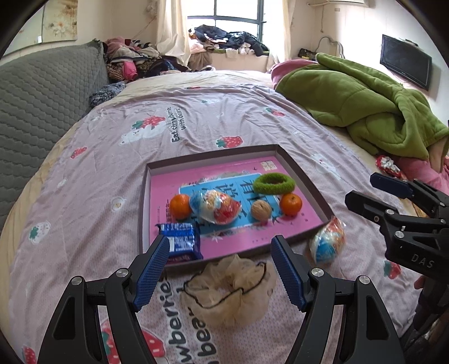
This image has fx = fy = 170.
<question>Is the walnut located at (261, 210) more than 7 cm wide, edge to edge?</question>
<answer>No.</answer>
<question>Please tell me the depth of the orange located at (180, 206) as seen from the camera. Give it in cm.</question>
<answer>Around 26.0 cm.</answer>
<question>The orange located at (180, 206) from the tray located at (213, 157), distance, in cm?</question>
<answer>Looks like 15.3 cm.</answer>
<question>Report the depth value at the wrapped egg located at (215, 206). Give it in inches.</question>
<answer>Depth: 9.3 in.</answer>
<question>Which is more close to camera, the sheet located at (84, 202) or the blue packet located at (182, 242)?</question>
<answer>It looks like the blue packet is nearer.</answer>
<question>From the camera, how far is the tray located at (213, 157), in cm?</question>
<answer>36.8 cm from the camera.</answer>
